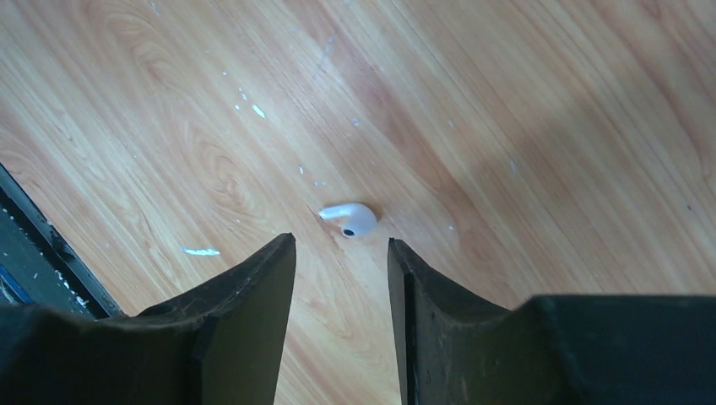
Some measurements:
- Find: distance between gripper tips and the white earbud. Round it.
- 4 cm
